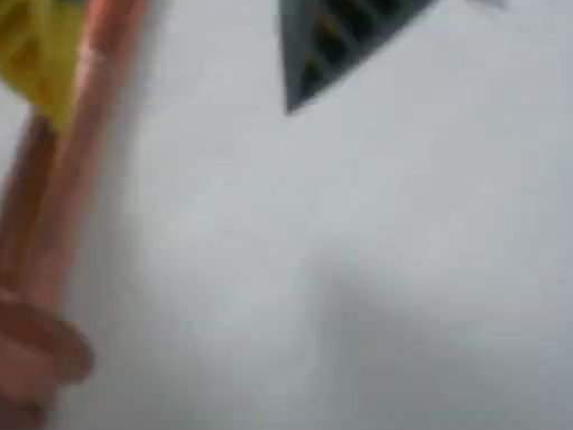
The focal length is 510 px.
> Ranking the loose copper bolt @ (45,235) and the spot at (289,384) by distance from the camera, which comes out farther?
The spot at (289,384)
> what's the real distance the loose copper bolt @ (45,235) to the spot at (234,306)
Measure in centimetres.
6.6 cm
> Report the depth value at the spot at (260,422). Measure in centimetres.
18.7 cm
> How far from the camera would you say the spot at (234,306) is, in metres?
0.168 m
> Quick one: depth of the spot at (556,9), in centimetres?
12.7 cm
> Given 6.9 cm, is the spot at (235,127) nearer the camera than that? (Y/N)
N
